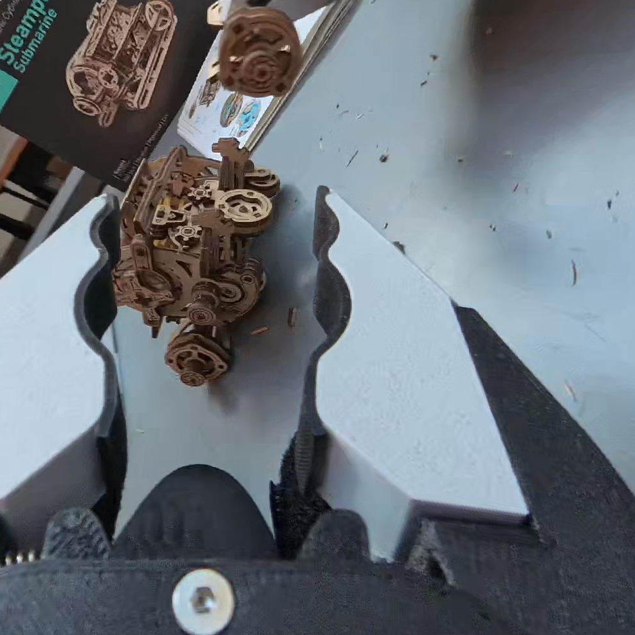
Any idea how far the spot at pixel x=271, y=372 is from the spot at pixel x=537, y=259? I need it in meters. Return JSON. Answer: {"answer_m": 0.121}
Any idea how far the spot at pixel x=424, y=261 is from the spot at pixel x=165, y=220? I need it in meters. Return JSON. Answer: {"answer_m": 0.109}
Any idea how far the spot at pixel x=408, y=372 is from the spot at pixel x=485, y=350? I need it in meters. Return JSON. Answer: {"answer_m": 0.014}
Guess how far the spot at pixel x=165, y=220 is from the lens. I need it in meters. Return JSON. Answer: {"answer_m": 0.215}
Please report the distance between the lens and the spot at pixel x=271, y=372. I need it in meters. Return JSON. Answer: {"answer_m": 0.247}
What's the z-distance of the spot at pixel x=485, y=350 from the camera? I need it in meters. Return JSON. Answer: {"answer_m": 0.091}
